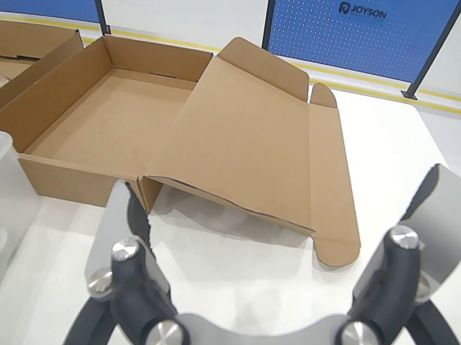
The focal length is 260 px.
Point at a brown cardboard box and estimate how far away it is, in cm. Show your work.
Position in the image: (240, 138)
Edges: (28, 88), (346, 167)
Size in the image = sqrt((346 - 28)**2 + (167 - 88)**2) = 328 px
True size ~ 47.9 cm
Distance from the camera = focal length * true size / size in the image = 260 * 47.9 / 328 = 38.0 cm
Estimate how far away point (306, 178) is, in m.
0.376
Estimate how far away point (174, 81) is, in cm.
50.8
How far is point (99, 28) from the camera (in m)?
2.362
